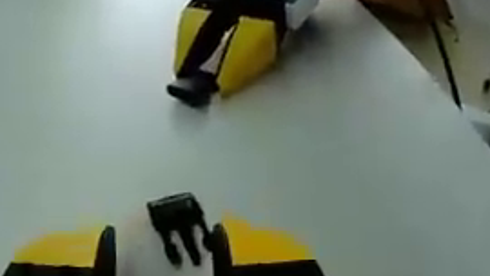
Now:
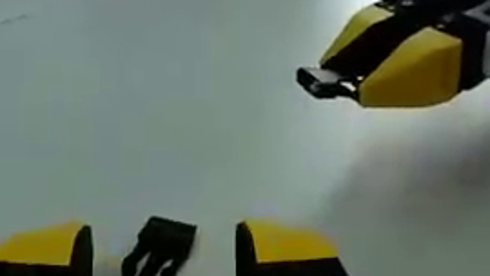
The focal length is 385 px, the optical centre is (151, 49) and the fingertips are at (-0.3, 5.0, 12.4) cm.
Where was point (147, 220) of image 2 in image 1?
[147, 210]
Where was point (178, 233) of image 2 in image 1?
[179, 205]
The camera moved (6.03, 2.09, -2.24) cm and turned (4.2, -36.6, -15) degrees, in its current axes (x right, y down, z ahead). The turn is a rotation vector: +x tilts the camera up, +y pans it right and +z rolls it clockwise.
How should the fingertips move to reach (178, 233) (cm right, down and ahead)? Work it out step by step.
In image 1: (179, 205)
Lens distortion: large, but it mostly cancels out here
Without the rotation = (179, 205) rotated by (-4.2, 36.6, 15) degrees = (418, 329)
Shift in x = 418 − 178 = 240 px
Pixels from centre = 418 − 151 = 267 px
Depth = (focal length × move right − pixels from centre × move ahead) ÷ shift = (385 × 6.03 − 267 × (-2.24)) ÷ 240 = (2321.55 − (-598.08)) ÷ 240 = 2919.63 ÷ 240 = 12.2 cm
Right of the camera ≈ 0.9 cm
Down from the camera ≈ 6.3 cm
Offset = (right, down, depth) − fingertips = (0.9, 6.3, 12.2) − (-0.3, 5.0, 12.4) = (1.2, 1.3, -0.2) cm
Between the fingers? maybe
